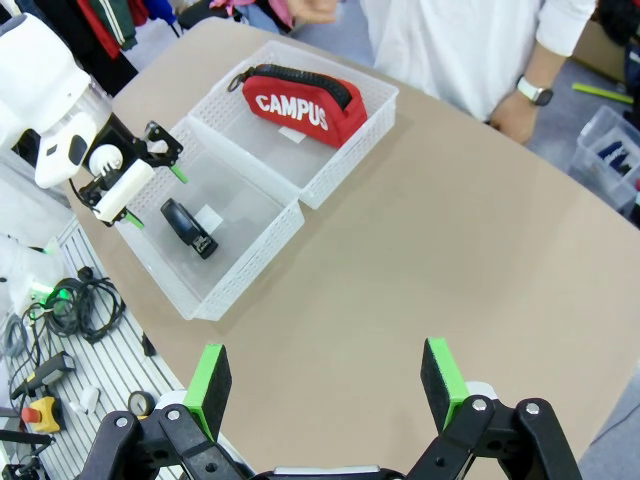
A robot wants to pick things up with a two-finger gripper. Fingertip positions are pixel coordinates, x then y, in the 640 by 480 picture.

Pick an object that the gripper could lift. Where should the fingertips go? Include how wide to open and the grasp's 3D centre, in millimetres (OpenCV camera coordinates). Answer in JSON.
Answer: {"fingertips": [[179, 242], [202, 217]], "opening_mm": 54, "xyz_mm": [-205, -27, 553]}

